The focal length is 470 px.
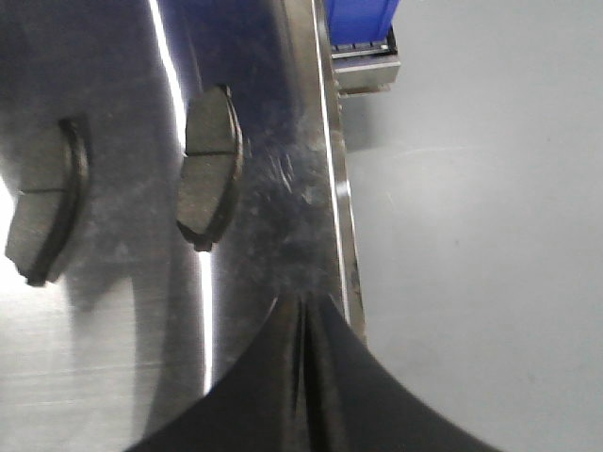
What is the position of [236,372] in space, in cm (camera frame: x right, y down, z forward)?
(-1.0, 2.6, 7.5)

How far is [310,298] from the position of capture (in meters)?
0.110

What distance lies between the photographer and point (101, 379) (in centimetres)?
26.9

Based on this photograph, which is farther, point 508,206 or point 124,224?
point 508,206

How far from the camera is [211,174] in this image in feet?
0.912

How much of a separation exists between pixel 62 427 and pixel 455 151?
93.4cm

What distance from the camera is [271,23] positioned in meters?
0.316

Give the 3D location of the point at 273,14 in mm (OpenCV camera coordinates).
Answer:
(-19, -134, 317)

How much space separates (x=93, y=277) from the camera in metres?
0.285

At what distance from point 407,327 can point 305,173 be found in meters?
0.705

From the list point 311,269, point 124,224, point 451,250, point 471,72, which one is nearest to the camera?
point 311,269

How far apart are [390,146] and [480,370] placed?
1.612 feet

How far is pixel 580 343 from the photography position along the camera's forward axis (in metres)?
0.898

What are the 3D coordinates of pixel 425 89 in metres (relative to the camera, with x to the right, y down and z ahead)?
(0.284, -0.278, 1.066)

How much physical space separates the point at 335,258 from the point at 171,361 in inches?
4.37

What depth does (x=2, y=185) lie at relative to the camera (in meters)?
0.312

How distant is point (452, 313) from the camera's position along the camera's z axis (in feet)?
3.047

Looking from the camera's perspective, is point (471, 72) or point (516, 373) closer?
point (516, 373)

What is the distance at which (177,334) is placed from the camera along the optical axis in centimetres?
27.0

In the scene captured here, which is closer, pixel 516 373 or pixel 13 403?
pixel 13 403

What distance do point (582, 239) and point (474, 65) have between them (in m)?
0.447

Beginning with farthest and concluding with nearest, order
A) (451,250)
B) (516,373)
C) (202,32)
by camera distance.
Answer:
(451,250) > (516,373) > (202,32)

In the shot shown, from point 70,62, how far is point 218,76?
0.114 metres
